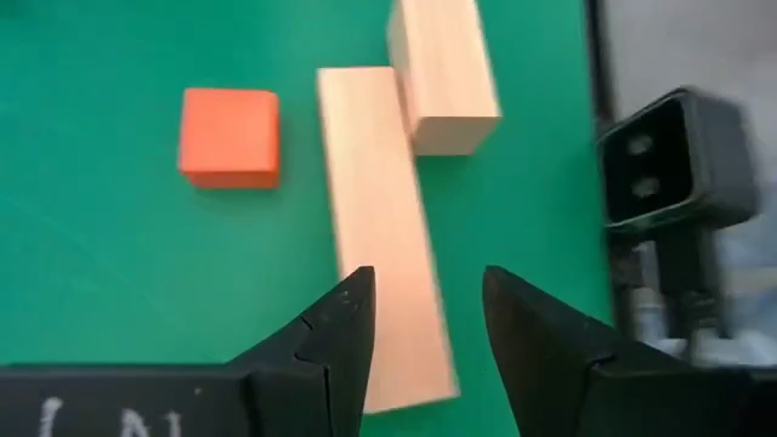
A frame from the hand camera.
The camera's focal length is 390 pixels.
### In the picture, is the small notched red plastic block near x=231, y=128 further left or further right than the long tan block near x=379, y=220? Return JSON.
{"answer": "left"}

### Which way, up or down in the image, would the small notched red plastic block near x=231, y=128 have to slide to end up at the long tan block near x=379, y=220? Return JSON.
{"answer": "down"}

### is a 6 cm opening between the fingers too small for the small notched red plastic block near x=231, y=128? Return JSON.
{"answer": false}

